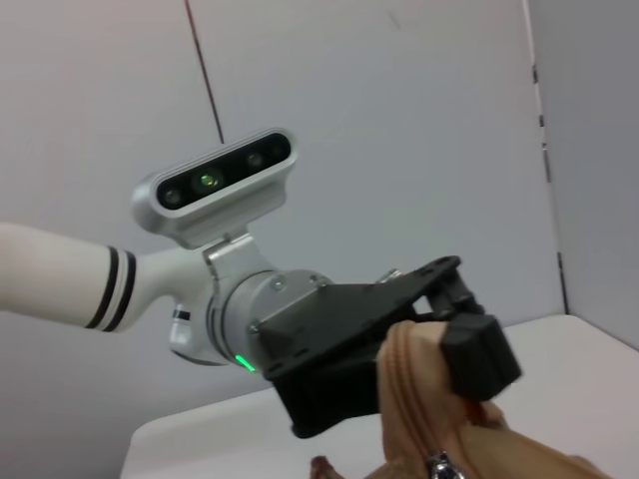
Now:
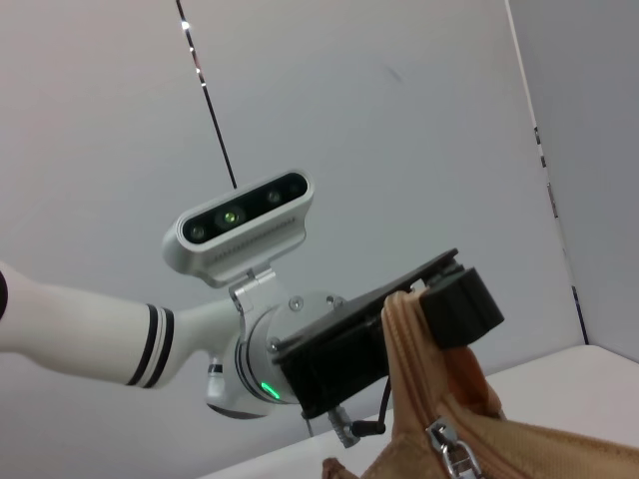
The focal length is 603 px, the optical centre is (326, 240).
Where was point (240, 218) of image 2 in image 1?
[218, 182]
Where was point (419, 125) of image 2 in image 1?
[418, 77]
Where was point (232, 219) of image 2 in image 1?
[209, 182]
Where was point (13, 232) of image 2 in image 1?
out of view
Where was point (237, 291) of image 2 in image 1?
[211, 256]
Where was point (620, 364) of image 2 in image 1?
[597, 335]
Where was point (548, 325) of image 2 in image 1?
[530, 290]
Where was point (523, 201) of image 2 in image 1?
[518, 163]
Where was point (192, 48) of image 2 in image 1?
out of view
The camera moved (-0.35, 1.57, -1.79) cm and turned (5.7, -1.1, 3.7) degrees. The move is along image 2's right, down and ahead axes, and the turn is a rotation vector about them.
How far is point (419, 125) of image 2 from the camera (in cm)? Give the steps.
In image 1: (418, 77)
Lens distortion: small
Without the rotation = (418, 77) rotated by (-5.7, 1.1, -3.7) degrees = (419, 134)
Disparity in y = 134 - 125 = 9 px, too small to triangulate
Estimated depth: about 79.1 cm
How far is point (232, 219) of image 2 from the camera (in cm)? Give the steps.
In image 1: (209, 182)
Lens distortion: small
Without the rotation = (209, 182) rotated by (-5.7, 1.1, -3.7) degrees = (220, 249)
Disparity in y = 249 - 219 = 30 px
Pixels from centre = 249 - 240 = 9 px
Depth = (focal length * move down - pixels from centre * move ahead) / disparity = (603 * 1.57 - 9 * (-1.79)) / 30 = (946.71 - (-16.11)) / 30 = 962.82 / 30 = 32.1 cm
